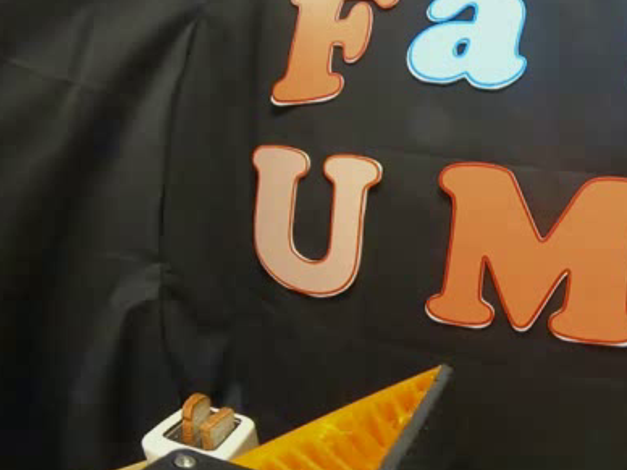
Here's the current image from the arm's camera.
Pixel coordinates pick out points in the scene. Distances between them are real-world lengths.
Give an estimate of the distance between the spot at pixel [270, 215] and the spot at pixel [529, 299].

about 52.7 cm

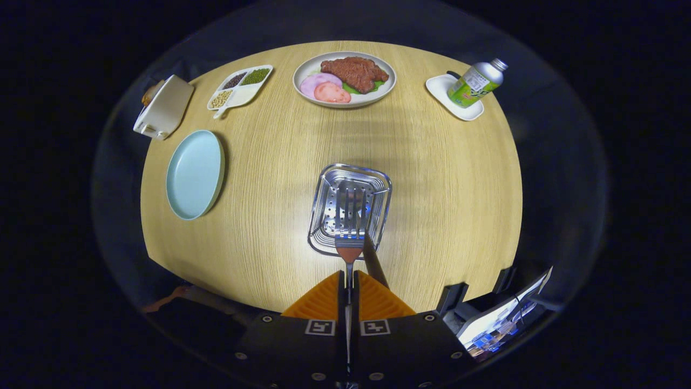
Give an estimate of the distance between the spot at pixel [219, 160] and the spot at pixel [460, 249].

about 45.7 cm

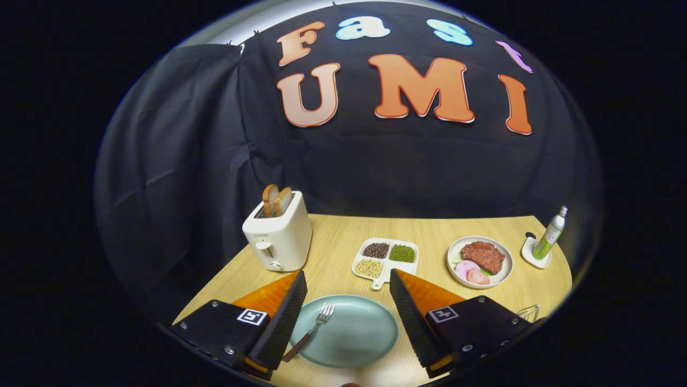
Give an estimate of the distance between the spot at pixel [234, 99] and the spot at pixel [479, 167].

about 116.7 cm

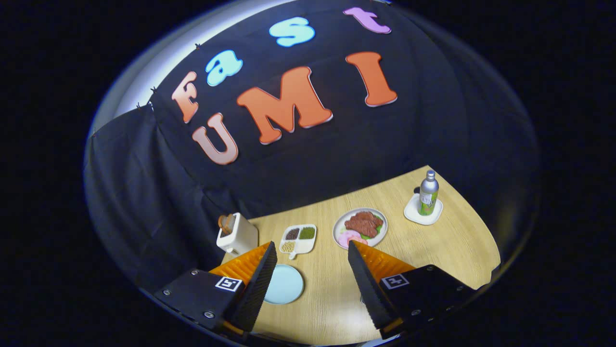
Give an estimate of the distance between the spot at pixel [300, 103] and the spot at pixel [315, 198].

about 57.4 cm

